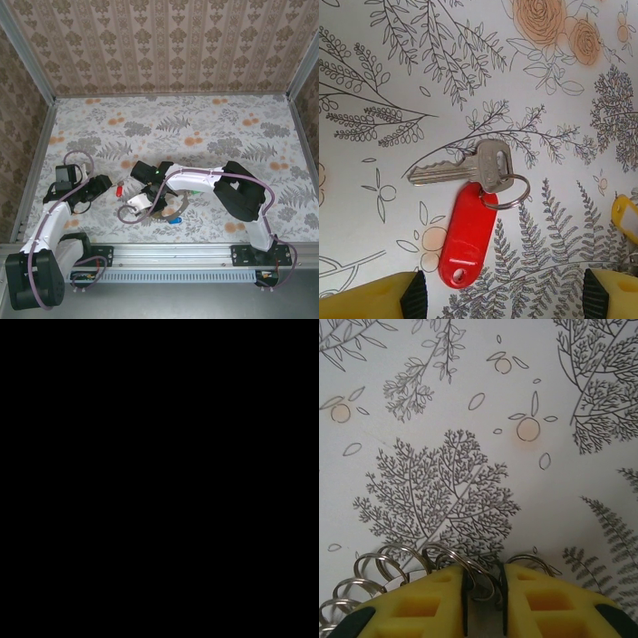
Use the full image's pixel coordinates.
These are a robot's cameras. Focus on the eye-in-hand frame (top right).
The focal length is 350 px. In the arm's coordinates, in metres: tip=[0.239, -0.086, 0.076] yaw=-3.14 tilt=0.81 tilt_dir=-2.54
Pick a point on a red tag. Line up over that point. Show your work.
Red tag: pixel (467, 234)
Spot straight below the gripper: (400, 239)
Error right in the image ≈ 0.030 m
Error up in the image ≈ -0.002 m
Image right, in the arm's axes = (cos(yaw), sin(yaw)) = (cos(-3.14), sin(-3.14)) = (-1.000, -0.002)
Image up, in the arm's axes = (-sin(yaw), cos(yaw)) = (0.002, -1.000)
Move = error right · image right + error up · image up = 0.030 · (-1.000, -0.002) + (-0.002) · (0.002, -1.000) = (-0.030, 0.002) m
Goal = tip + move = (0.239, -0.086) + (-0.030, 0.002) = (0.209, -0.084) m
Length of the move = √((-0.030)² + 0.002²) = 0.030 m
Lined up before moving (within 0.02 m)? 0.030 ≥ 0.02, so no
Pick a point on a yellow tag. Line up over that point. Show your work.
Yellow tag: pixel (632, 217)
Spot straight below the gripper: (400, 239)
Error right in the image ≈ 0.176 m
Error up in the image ≈ -0.016 m (measured parallel to the ground, though from here the point appears above the landing spot)
Image right, in the arm's axes = (cos(yaw), sin(yaw)) = (cos(-3.14), sin(-3.14)) = (-1.000, -0.002)
Image up, in the arm's axes = (-sin(yaw), cos(yaw)) = (0.002, -1.000)
Move = error right · image right + error up · image up = 0.176 · (-1.000, -0.002) + (-0.016) · (0.002, -1.000) = (-0.176, 0.016) m
Goal = tip + move = (0.239, -0.086) + (-0.176, 0.016) = (0.063, -0.070) m
Length of the move = √((-0.176)² + 0.016²) = 0.177 m
Lined up before moving (within 0.02 m)? 0.177 ≥ 0.02, so no
